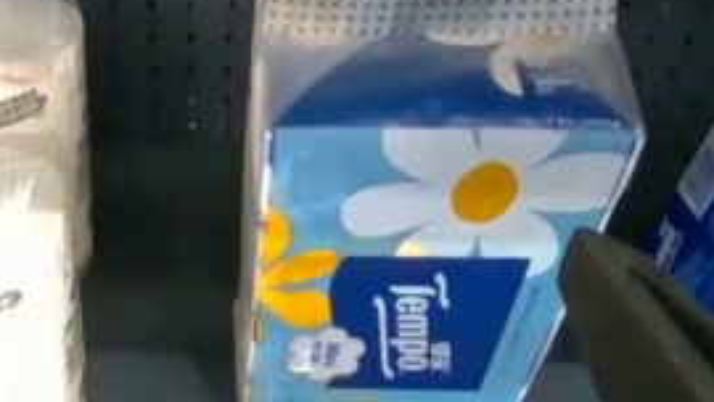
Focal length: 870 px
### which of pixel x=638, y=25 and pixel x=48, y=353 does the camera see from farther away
pixel x=638, y=25

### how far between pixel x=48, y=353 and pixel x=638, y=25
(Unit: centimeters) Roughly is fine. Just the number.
42

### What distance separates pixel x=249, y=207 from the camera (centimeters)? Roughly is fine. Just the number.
37

